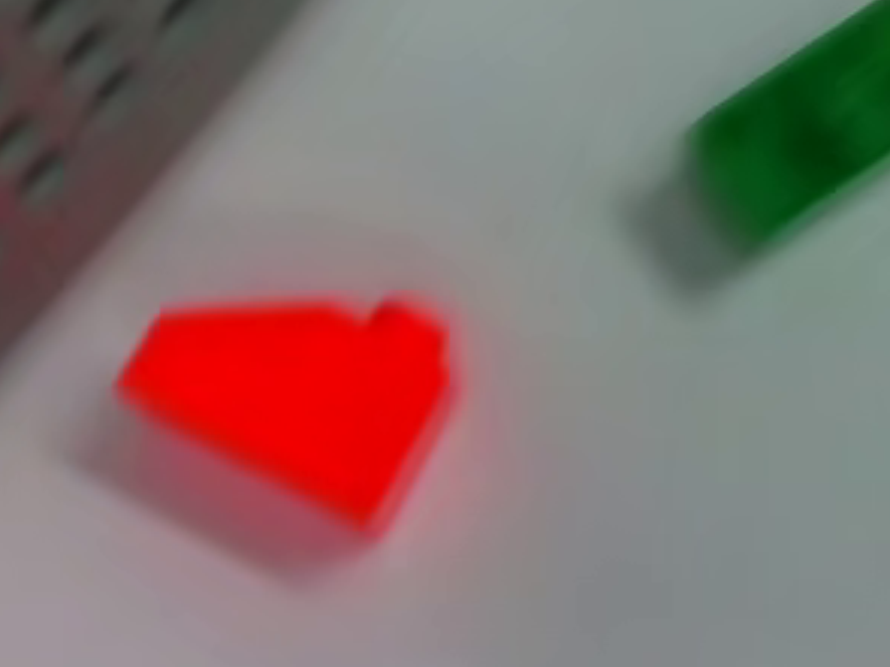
I'm about to grab the red block @ x=312, y=393. How wide is it?

1.9 centimeters

How long is the red block @ x=312, y=393?

2.9 centimeters

How far from the camera would you say the green block @ x=873, y=89 is?

21.0 centimeters

